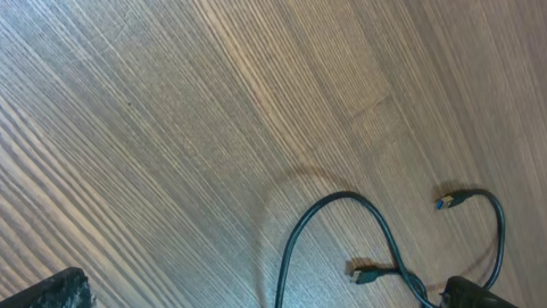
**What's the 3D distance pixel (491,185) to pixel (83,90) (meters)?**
0.366 meters

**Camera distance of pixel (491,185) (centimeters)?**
36.3 centimeters

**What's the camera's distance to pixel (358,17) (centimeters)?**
27.5 centimeters

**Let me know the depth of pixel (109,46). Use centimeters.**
22.1 centimeters

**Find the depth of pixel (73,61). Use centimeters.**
21.6 centimeters

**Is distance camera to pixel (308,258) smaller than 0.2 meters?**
no

